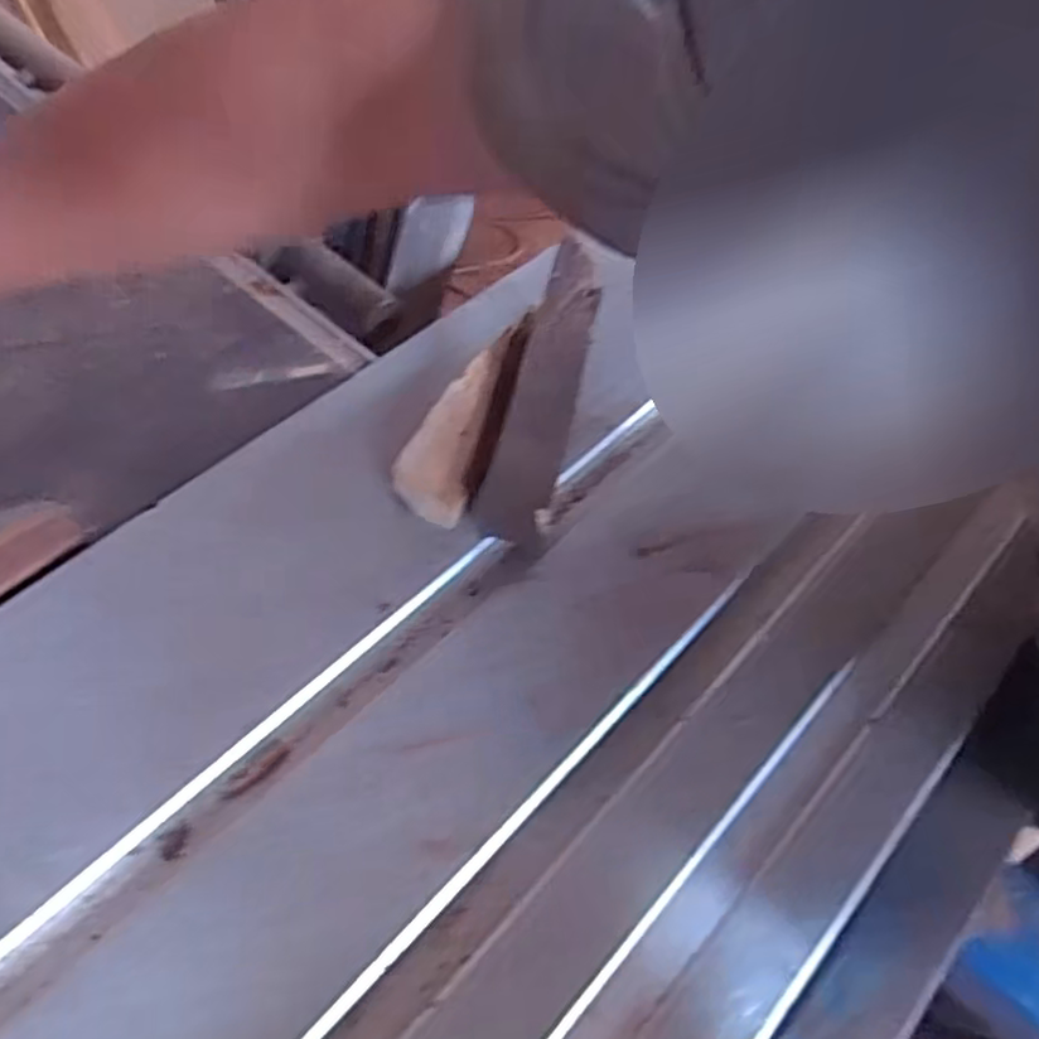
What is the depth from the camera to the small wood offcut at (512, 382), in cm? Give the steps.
Edges: (571, 236), (476, 527)
True size parallel to the image plane: about 17.9 cm
Size in pixels = sqrt((571 - 476)^2 + (527 - 236)^2) = 306 px
Focal length: about 850 px
Depth = focal length * true size / size in pixels = 850 * 17.9 / 306 = 49.7 cm
